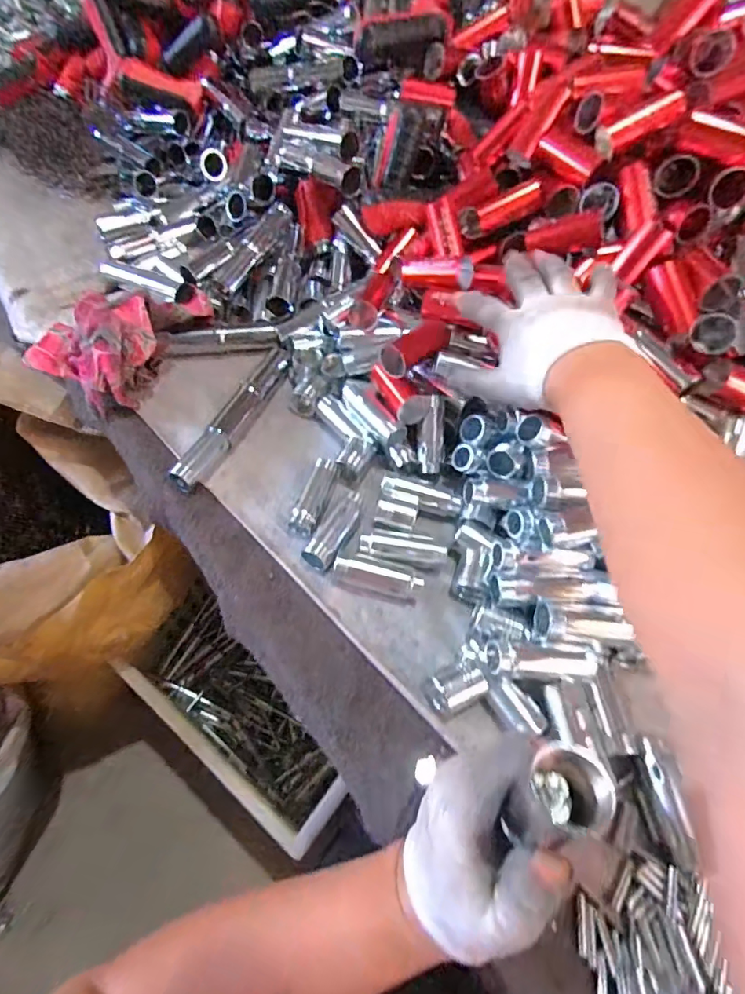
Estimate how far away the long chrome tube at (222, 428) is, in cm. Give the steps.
Edges: (290, 354), (179, 487)
Physical span: about 16.4 cm
Span in pixels = sqrt((290 - 179)^2 + (487 - 354)^2) = 173 px
Focal length: about 490 px
Distance = focal length * physical span / span in pixels = 490 * 16.4 / 173 = 46.5 cm
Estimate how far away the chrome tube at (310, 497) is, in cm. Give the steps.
Edges: (333, 460), (295, 534)
Physical span: about 7.2 cm
Span in pixels = sqrt((333 - 295)^2 + (534 - 460)^2) = 83 px
Distance = focal length * physical span / span in pixels = 490 * 7.2 / 83 = 42.5 cm
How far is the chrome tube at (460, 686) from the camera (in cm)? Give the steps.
Edges: (429, 704), (483, 672)
Physical span: about 4.3 cm
Span in pixels = sqrt((483 - 429)^2 + (704 - 672)^2) = 63 px
Distance = focal length * physical span / span in pixels = 490 * 4.3 / 63 = 33.4 cm
